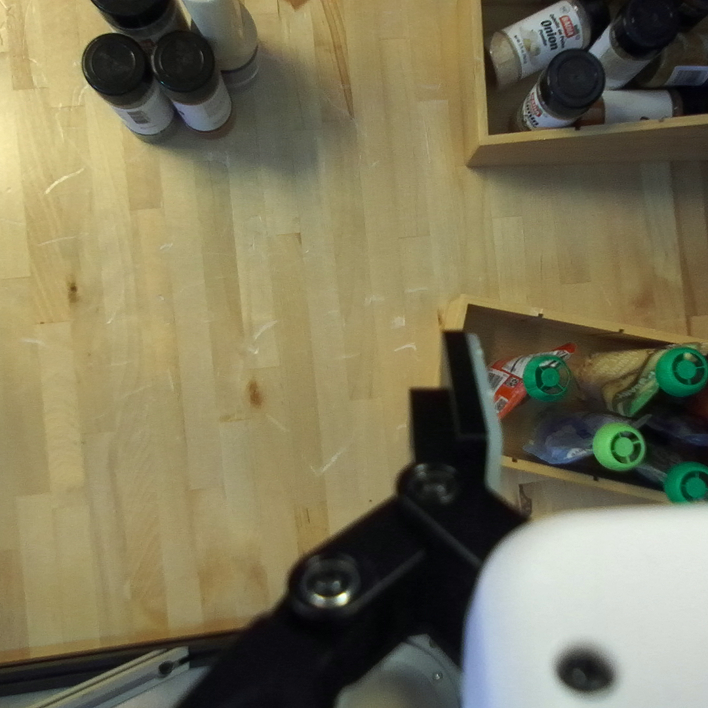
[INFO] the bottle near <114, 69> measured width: 4 centimetres
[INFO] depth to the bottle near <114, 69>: 48 centimetres
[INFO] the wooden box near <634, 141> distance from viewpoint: 56 centimetres
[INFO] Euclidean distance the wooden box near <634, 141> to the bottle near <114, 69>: 40 centimetres
